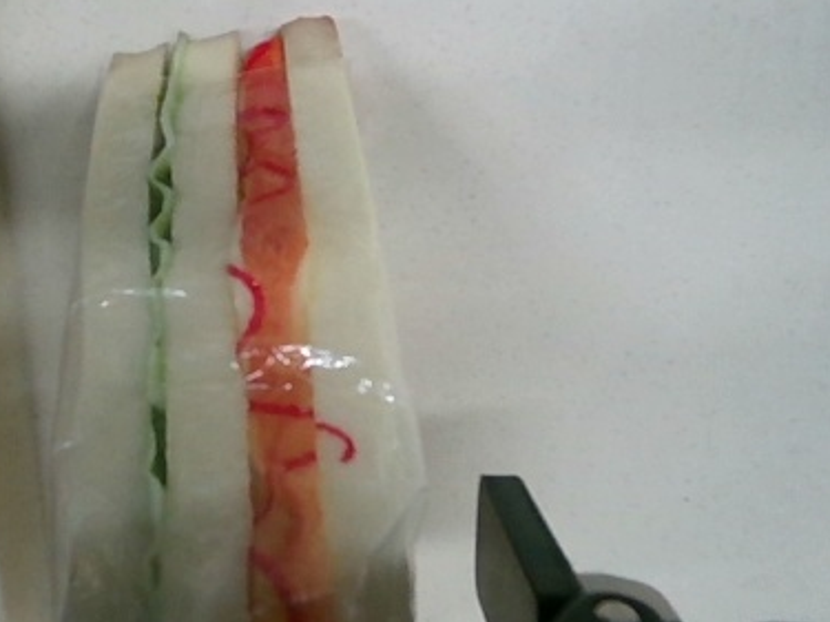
**What distance lies between the sandwich at (235, 403) and the tips of the gripper? Give it in centimeters.**
4.3 centimeters from the fingertips.

**Along the hand's up/down axis, how far is the cream tray at (645, 160) from the gripper's pointing line? Give it in centimeters.**
I'd say 5.9 centimeters up.

**How far left or right should I steer the arm to line up with the cream tray at (645, 160)? Give it in centimeters.**
It's 8.8 centimeters right.

**What advance is still needed to bring the fingertips level with the cream tray at (645, 160)? Give it in centimeters.**
Around 3.1 centimeters forward.

